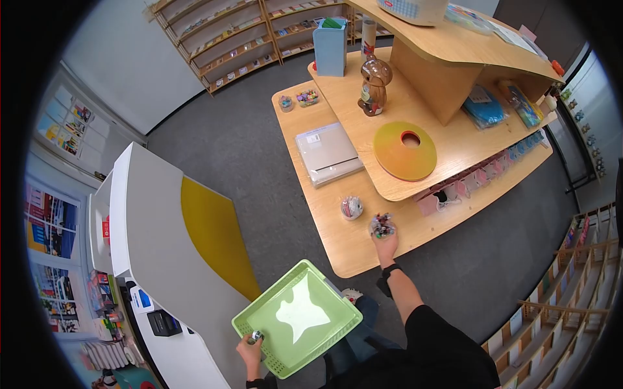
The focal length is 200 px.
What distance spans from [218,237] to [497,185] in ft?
5.053

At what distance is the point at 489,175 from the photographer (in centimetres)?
64.7

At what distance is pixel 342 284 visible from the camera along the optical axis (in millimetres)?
1265

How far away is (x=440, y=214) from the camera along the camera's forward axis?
2.476ft

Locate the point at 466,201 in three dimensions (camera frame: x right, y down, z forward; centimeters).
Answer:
(64.3, -0.6, 76.8)

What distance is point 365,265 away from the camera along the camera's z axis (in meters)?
0.723

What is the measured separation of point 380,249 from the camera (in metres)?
0.605

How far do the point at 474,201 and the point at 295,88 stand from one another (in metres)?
1.074

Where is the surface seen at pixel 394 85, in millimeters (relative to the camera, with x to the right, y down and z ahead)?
(222, -394, 559)

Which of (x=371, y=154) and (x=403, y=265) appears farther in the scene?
(x=403, y=265)

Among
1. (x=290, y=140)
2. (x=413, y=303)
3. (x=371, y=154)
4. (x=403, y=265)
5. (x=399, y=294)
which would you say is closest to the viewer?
(x=413, y=303)

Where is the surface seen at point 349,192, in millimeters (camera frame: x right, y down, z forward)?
(82, -43, 789)

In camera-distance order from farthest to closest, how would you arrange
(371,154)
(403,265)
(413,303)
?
1. (403,265)
2. (371,154)
3. (413,303)

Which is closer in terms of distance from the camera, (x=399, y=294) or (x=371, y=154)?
(x=399, y=294)

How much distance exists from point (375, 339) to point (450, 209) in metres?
0.615

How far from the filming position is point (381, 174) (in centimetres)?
48.9

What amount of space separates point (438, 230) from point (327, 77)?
729mm

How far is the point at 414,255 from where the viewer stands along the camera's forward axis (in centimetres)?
127.9

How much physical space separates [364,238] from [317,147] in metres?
0.410

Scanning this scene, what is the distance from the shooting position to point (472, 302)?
1132mm

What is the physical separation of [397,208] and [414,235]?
12.8 centimetres

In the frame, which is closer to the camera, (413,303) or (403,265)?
(413,303)

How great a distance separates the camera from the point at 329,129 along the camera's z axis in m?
0.798
